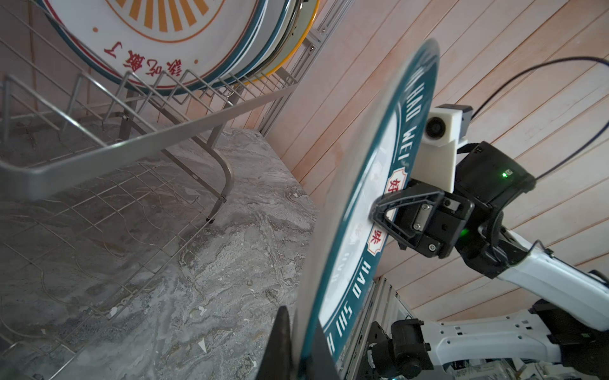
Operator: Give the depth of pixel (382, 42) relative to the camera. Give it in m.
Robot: ~0.640 m.
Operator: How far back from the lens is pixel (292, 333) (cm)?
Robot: ~7.2 cm.
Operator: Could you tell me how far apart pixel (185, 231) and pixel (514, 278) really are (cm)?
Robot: ~53.3 cm.
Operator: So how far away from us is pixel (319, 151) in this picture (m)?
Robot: ~0.797 m.
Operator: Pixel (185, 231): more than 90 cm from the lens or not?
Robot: No.
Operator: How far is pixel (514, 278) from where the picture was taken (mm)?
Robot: ~289 mm.
